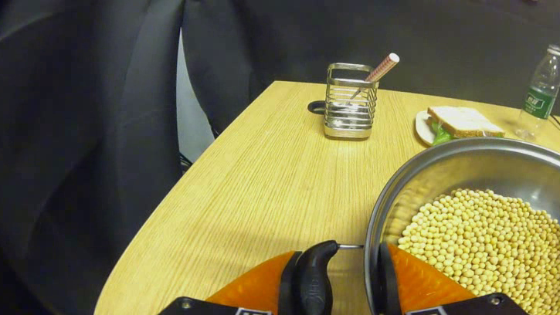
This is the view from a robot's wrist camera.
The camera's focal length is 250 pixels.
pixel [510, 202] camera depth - 17.8cm
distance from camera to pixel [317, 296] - 9.9cm
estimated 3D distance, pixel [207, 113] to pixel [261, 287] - 73.3cm
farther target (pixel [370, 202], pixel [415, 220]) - pixel [370, 202]
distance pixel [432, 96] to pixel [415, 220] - 45.9cm
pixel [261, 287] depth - 10.1cm
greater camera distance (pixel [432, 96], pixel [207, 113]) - pixel [207, 113]
